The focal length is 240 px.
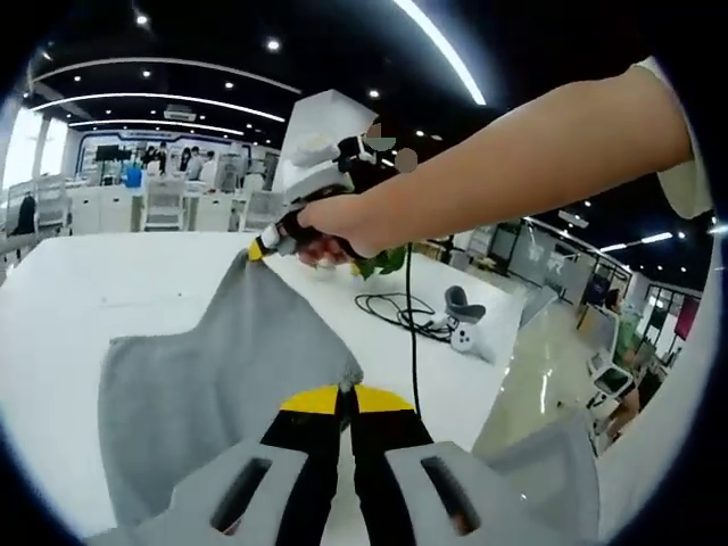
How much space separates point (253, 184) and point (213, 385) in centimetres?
340.9

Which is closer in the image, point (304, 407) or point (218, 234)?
point (304, 407)

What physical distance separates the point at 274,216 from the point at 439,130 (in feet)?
10.95

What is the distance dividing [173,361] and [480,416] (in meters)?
0.52

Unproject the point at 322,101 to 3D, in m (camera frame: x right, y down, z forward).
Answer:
(-0.512, -2.705, 2.993)

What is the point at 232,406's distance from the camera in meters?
0.25

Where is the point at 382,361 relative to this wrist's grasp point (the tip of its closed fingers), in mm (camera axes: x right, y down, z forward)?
(56, 116, 332)

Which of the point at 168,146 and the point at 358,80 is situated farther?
the point at 168,146

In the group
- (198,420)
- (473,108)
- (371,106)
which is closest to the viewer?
(198,420)

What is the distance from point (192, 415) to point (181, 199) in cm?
260.0

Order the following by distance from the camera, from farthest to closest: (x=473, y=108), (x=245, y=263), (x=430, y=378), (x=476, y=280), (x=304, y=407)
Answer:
1. (x=473, y=108)
2. (x=476, y=280)
3. (x=430, y=378)
4. (x=245, y=263)
5. (x=304, y=407)

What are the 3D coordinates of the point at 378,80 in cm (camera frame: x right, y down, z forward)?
(33.2, -288.5, 266.1)

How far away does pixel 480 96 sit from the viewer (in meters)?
1.83

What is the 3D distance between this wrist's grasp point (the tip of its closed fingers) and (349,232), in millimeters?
149

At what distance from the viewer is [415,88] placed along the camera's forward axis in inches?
104.20

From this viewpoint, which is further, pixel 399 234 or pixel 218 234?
pixel 218 234

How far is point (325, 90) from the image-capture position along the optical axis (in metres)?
3.15

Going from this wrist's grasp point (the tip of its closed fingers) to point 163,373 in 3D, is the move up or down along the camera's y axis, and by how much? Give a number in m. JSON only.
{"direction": "down", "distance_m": 0.088}

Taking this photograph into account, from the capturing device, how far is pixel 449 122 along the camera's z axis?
329.4cm

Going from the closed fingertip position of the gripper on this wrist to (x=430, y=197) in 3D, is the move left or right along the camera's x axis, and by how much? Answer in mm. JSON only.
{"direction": "right", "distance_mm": 61}

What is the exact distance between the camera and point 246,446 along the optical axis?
2.13 inches

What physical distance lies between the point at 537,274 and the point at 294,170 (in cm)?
681.0

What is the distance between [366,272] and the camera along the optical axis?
2.305 feet

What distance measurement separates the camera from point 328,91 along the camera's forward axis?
9.473ft

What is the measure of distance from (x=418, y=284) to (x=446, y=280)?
323 millimetres

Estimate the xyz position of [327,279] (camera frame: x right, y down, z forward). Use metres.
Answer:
(-0.095, 0.008, 0.802)

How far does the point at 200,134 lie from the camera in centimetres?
438.4
